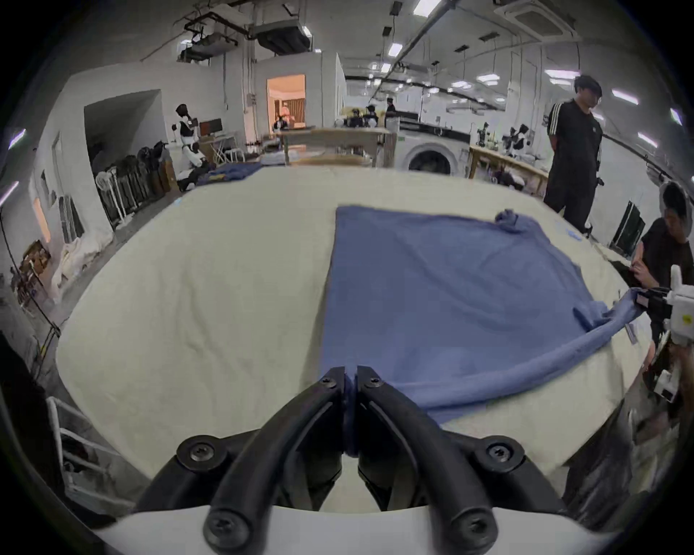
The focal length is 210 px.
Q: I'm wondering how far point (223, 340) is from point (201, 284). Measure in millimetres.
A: Around 126 mm.
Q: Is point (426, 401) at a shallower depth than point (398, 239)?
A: Yes.
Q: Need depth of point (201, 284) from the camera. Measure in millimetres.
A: Around 279 mm.
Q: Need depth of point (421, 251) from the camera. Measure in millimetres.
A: Around 349 mm.
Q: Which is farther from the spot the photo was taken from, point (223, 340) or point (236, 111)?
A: Point (236, 111).
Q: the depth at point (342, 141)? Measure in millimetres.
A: Around 1328 mm.
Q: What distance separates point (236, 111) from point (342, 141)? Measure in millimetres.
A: Around 5040 mm.
